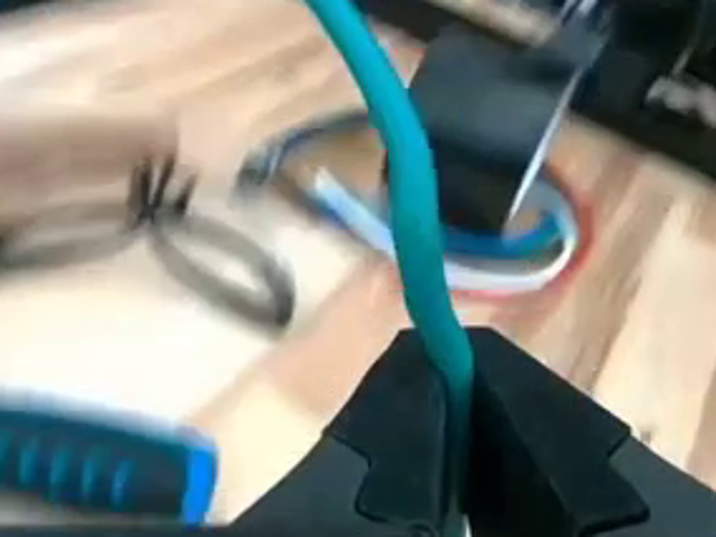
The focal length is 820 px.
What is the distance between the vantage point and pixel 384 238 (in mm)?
432

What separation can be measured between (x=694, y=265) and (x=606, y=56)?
186 mm

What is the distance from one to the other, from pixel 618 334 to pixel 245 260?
0.204m

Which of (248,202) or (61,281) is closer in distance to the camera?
(61,281)

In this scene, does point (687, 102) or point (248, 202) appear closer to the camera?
point (248, 202)

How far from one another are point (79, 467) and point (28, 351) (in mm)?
89

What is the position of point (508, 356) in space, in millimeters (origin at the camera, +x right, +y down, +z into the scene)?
(17, 10, 94)

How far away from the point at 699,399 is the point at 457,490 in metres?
0.368

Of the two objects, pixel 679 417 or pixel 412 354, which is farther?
pixel 679 417

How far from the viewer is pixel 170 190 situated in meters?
0.438

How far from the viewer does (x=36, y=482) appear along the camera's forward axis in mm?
264

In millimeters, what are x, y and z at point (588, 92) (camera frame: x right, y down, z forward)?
(179, -137, 627)

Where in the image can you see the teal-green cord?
(397, 142)

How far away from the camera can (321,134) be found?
51.0cm

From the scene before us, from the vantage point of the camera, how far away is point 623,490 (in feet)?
0.208

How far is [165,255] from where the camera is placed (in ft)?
1.307

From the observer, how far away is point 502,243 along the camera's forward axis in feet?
1.495

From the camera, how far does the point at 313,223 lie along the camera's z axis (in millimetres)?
450
